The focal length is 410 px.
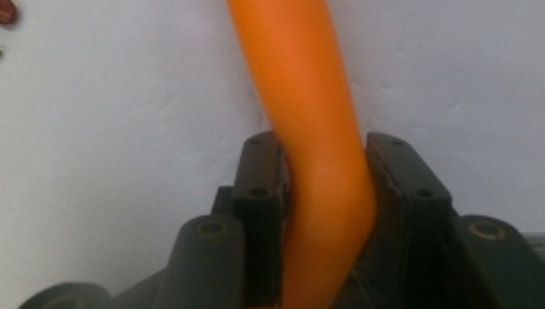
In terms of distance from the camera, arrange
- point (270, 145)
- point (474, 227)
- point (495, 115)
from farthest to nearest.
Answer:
1. point (495, 115)
2. point (270, 145)
3. point (474, 227)

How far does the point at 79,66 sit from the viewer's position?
0.125 meters

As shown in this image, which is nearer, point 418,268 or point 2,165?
point 418,268

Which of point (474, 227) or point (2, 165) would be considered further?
point (2, 165)

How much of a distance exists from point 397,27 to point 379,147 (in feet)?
0.164

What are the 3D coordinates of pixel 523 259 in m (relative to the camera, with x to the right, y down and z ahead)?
(0.038, 0.016, 0.060)

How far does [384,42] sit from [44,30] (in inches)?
4.16

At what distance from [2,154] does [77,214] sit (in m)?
0.030

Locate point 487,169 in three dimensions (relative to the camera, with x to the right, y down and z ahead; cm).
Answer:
(6.0, 0.4, 11.1)

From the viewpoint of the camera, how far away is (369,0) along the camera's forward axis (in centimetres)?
12.3

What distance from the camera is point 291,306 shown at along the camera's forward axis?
84mm

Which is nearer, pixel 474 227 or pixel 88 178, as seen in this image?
pixel 474 227

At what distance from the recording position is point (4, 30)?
0.423ft

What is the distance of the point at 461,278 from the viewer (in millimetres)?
63

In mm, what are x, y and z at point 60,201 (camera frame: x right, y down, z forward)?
(-60, 13, 118)

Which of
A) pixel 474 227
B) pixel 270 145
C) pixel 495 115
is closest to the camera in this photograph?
pixel 474 227

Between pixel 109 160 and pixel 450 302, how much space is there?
0.095 meters

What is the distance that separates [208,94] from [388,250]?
0.226ft

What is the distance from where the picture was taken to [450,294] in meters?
0.068

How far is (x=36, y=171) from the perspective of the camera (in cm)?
12.0

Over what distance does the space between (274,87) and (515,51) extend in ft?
0.262

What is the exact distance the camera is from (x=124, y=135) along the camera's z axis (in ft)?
0.393

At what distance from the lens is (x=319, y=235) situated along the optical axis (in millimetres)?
84
